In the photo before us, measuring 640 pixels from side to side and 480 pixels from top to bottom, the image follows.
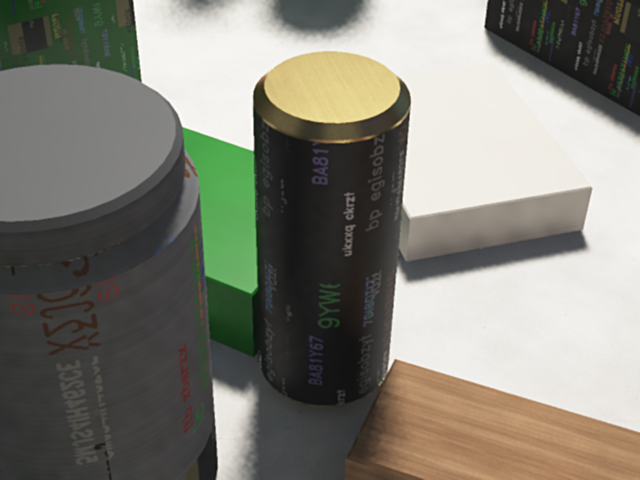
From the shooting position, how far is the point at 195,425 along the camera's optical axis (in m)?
0.346

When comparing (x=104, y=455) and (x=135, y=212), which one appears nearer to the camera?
(x=135, y=212)

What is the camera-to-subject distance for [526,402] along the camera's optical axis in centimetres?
38.5

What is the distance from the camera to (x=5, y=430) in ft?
1.020

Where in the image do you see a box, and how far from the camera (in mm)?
(481, 168), 501 mm

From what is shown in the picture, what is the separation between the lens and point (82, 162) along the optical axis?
28.5 cm

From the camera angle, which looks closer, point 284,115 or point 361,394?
point 284,115

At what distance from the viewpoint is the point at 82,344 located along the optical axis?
28.9 centimetres

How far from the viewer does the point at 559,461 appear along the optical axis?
36.4 cm

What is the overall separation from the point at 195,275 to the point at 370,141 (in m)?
0.072

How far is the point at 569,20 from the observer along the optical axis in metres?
0.600

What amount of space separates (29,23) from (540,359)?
0.301 metres

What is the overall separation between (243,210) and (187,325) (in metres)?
0.147

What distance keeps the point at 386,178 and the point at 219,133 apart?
0.229 m

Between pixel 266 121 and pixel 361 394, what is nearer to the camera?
pixel 266 121

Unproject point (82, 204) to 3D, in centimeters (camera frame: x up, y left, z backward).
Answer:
(0.9, 6.1, -27.1)

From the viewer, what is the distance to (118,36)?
56.7 centimetres

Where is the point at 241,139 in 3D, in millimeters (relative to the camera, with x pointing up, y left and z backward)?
(53, 42, -563)
